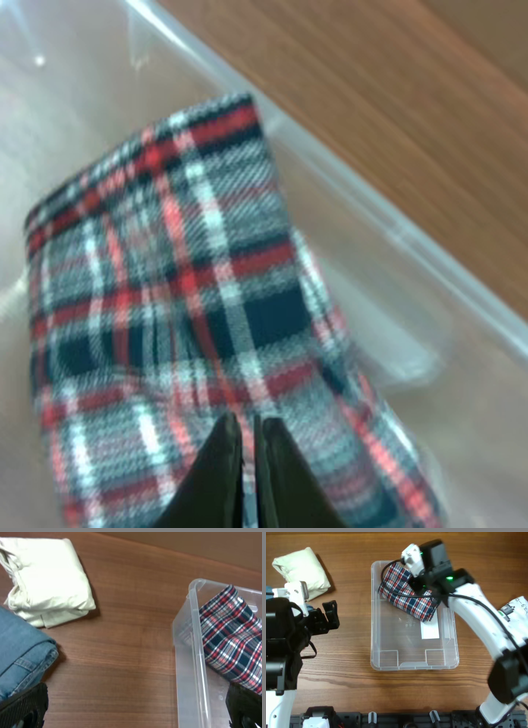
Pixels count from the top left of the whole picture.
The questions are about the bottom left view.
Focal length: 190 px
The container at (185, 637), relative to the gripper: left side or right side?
Right.
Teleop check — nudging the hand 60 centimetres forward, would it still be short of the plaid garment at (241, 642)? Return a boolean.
False
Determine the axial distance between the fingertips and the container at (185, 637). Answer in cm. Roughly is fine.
Approximately 24 centimetres.
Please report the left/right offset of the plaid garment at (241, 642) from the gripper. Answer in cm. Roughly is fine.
21 centimetres to the right.
